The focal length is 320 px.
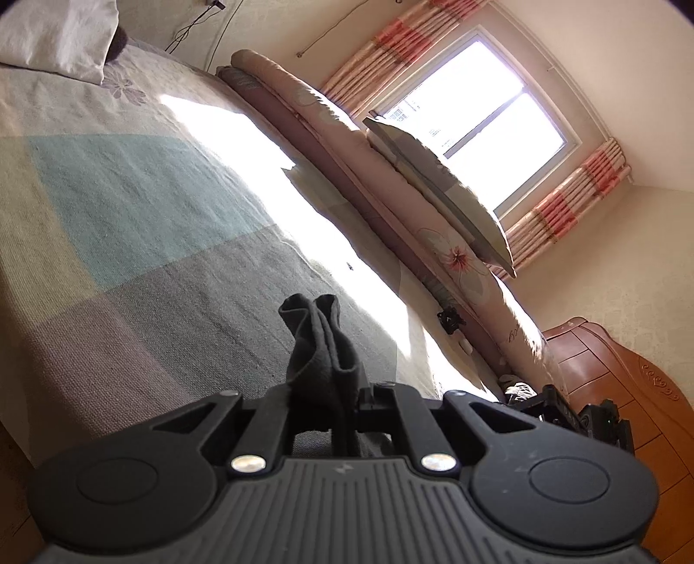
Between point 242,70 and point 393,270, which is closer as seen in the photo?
point 393,270

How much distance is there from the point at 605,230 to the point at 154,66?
3.150 m

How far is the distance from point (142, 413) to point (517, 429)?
0.162 m

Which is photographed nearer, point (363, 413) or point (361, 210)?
point (363, 413)

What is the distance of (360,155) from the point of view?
0.920 meters

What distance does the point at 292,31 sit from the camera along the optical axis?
5.408 feet

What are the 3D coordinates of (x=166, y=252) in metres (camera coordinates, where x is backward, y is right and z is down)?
(-0.222, -0.136, -0.031)

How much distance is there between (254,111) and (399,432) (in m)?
1.033

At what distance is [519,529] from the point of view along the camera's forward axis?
38mm

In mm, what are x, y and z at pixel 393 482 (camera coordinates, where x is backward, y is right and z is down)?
(-55, 10, 37)

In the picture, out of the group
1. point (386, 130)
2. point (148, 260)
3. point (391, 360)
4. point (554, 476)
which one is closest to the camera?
point (554, 476)

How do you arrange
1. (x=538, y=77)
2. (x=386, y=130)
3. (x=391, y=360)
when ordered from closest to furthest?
(x=391, y=360), (x=386, y=130), (x=538, y=77)

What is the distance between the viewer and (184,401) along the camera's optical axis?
0.158 m

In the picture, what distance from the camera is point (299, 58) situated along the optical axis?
201.1cm

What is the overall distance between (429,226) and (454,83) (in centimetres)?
224.1

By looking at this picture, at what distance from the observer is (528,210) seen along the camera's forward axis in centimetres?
238.7

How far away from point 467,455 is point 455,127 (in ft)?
9.637

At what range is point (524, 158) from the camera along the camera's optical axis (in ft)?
7.807

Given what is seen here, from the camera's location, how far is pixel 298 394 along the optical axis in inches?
3.86

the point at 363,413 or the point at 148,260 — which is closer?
the point at 363,413

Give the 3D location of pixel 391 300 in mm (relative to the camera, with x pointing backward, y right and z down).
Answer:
(-595, 89, 14)

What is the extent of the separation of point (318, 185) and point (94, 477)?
2.631 ft

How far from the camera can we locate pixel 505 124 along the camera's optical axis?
232.2 centimetres
